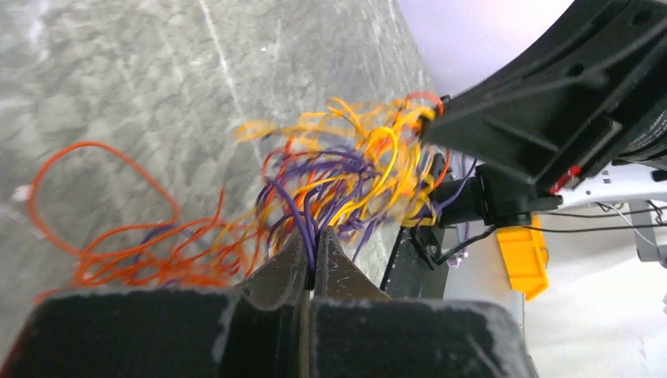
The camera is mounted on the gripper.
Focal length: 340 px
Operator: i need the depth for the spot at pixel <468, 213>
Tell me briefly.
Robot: About 45.7 centimeters.
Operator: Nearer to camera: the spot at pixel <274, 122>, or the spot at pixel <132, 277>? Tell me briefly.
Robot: The spot at pixel <132, 277> is nearer.
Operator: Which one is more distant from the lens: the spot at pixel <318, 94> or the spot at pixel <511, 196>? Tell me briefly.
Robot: The spot at pixel <511, 196> lies farther out.
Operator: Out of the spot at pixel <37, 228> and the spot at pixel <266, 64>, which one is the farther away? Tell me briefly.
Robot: Farther: the spot at pixel <266, 64>
